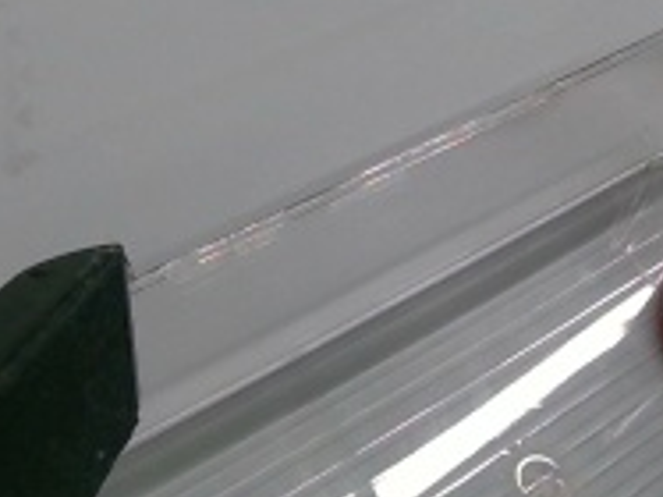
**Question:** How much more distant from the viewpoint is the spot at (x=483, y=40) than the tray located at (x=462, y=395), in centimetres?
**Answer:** 8.6 cm

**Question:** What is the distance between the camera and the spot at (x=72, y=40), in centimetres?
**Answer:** 32.6 cm

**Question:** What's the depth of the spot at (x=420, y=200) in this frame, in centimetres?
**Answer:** 28.1 cm

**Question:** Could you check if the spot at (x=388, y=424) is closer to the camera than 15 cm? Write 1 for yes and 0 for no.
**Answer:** 0

